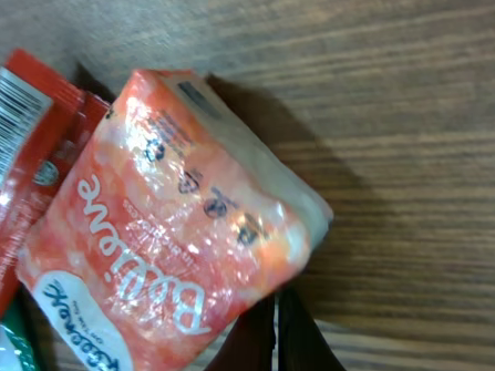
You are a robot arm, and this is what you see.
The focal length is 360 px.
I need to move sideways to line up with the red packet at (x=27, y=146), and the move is 7.1 cm to the left.
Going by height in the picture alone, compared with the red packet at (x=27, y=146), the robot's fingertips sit lower.
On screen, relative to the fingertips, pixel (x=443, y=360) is lower.
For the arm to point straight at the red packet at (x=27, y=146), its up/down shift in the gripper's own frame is 3.5 cm up.
